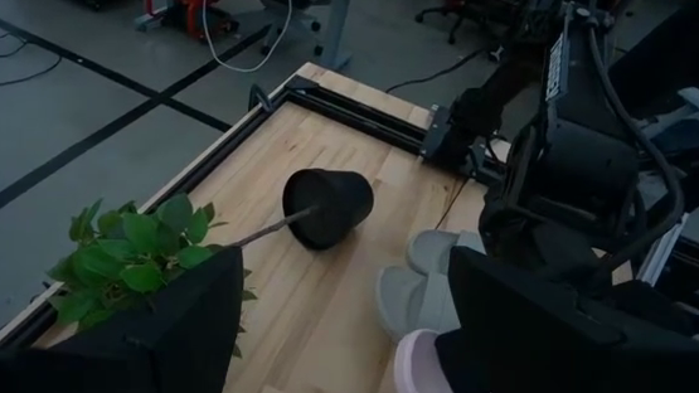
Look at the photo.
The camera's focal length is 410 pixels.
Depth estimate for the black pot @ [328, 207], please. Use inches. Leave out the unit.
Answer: 23.0
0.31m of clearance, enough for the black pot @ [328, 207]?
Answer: yes
